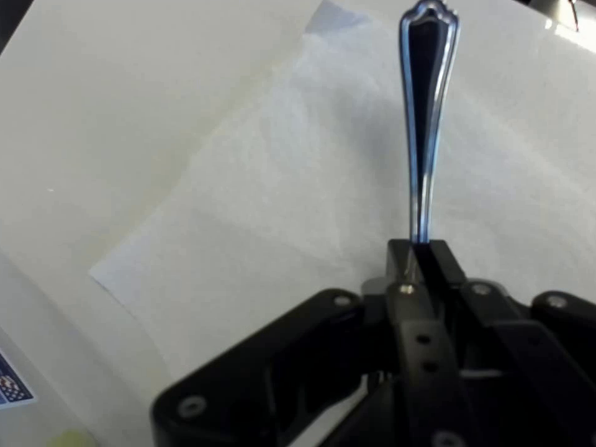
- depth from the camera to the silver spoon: 15.0 cm
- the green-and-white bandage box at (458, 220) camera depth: no green-and-white bandage box in this image
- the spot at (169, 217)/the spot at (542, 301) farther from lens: the spot at (169, 217)
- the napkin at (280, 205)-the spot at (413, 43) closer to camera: the spot at (413, 43)
